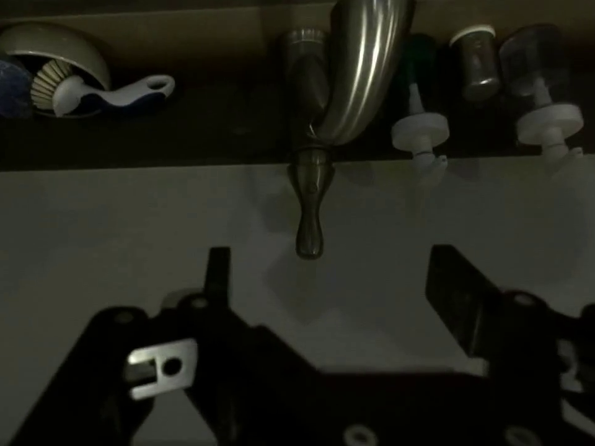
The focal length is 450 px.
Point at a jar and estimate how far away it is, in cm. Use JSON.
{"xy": [478, 64], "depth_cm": 50.8}
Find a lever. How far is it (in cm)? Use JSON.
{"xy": [310, 213], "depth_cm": 44.8}
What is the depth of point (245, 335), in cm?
9.8
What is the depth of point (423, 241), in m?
0.55
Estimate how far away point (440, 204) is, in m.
0.56
